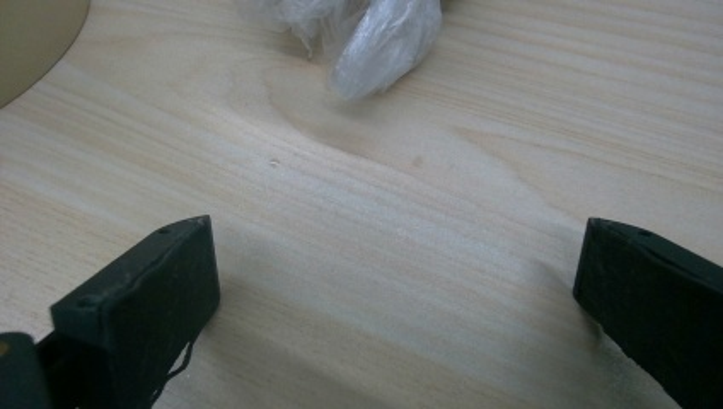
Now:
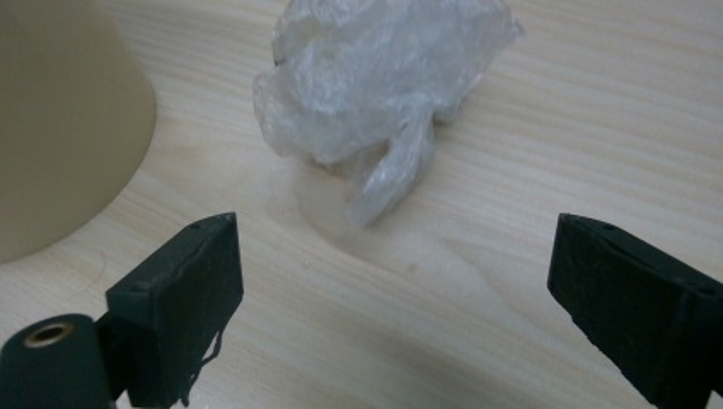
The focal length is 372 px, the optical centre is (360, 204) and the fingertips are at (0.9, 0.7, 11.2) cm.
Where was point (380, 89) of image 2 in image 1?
out of view
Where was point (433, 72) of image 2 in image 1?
out of view
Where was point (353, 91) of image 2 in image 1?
out of view
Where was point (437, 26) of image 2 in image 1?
out of view
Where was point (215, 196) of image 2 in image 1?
[160, 89]
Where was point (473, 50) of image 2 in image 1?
out of view
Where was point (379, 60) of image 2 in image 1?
out of view
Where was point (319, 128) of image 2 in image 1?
out of view
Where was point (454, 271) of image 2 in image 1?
[472, 165]
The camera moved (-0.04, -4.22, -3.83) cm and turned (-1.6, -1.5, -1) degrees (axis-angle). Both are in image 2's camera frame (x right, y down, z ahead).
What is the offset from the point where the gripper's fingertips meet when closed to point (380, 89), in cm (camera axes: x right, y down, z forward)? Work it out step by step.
Match in image 1: out of view, so can't triangulate
Depth by eye ~ 14.1 cm
Right of the camera = (x - centre x) * depth / focal length = (380 - 360) * 14.1 / 372 = 0.8 cm
Down from the camera = (y - centre y) * depth / focal length = (89 - 204) * 14.1 / 372 = -4.4 cm
Offset = (right, down, depth) - fingertips = (0.8, -4.4, 14.1) - (0.9, 0.7, 11.2) = (-0.1, -5.1, 2.9) cm
Between the fingers? no
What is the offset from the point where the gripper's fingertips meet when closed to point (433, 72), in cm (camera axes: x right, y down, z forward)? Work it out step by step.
Match in image 1: out of view, so can't triangulate
Depth by eye ~ 14.8 cm
Right of the camera = (x - centre x) * depth / focal length = (433 - 360) * 14.8 / 372 = 2.9 cm
Down from the camera = (y - centre y) * depth / focal length = (72 - 204) * 14.8 / 372 = -5.3 cm
Offset = (right, down, depth) - fingertips = (2.9, -5.3, 14.8) - (0.9, 0.7, 11.2) = (2.0, -6.0, 3.6) cm
Between the fingers? no
